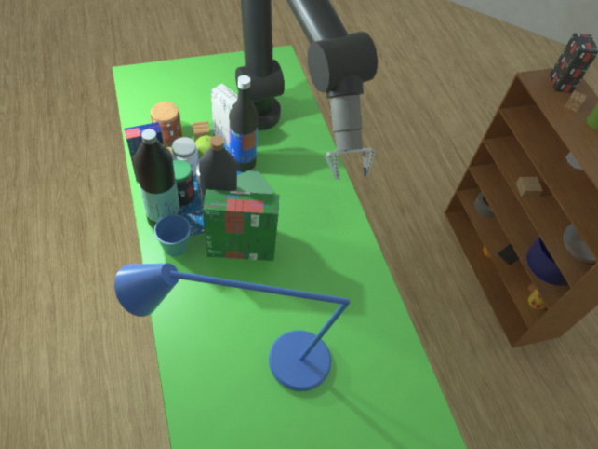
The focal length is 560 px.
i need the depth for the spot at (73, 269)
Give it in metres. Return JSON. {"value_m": 2.34}
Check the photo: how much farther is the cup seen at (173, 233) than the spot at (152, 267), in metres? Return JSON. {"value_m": 0.48}
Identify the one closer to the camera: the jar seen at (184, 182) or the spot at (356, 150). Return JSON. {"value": "spot at (356, 150)"}
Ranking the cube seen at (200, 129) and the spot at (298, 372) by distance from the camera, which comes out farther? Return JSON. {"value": "cube seen at (200, 129)"}
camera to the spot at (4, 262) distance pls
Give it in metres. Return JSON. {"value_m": 2.33}
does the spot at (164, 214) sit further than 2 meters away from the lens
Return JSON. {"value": false}
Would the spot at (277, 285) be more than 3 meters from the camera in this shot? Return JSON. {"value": false}
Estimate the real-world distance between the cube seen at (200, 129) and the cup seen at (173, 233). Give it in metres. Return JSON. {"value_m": 0.34}
